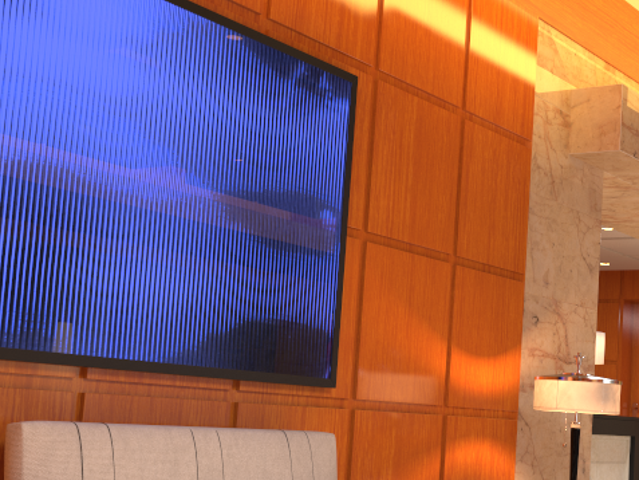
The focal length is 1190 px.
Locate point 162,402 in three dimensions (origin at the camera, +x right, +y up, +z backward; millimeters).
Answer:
(-598, -627, -4643)

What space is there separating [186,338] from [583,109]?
12.2 ft

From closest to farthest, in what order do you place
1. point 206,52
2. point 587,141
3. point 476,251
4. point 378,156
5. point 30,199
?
point 30,199
point 206,52
point 378,156
point 476,251
point 587,141

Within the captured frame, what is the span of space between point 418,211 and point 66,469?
264cm

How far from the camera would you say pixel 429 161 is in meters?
6.13

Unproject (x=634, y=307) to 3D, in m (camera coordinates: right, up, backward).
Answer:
(4.14, -0.89, -15.31)

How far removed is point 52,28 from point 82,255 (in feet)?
2.59

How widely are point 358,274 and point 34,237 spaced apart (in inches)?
73.9

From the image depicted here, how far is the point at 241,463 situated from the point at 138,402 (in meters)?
0.45

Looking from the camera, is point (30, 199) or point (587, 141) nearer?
point (30, 199)

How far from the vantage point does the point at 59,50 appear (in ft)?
14.0

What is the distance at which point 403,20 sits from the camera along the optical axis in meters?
5.99

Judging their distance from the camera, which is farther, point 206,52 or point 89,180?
point 206,52

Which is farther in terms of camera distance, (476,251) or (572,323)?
(572,323)

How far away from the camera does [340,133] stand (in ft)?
18.0

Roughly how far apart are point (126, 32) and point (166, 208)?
67cm

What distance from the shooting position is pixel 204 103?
15.7ft

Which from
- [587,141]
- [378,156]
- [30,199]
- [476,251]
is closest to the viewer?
[30,199]

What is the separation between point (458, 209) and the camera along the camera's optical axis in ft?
20.8

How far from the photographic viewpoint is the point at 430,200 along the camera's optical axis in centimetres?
613

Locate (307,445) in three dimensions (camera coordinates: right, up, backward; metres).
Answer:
(-0.05, -0.84, -4.88)

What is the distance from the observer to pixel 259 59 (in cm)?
506

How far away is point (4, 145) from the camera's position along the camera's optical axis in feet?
13.4
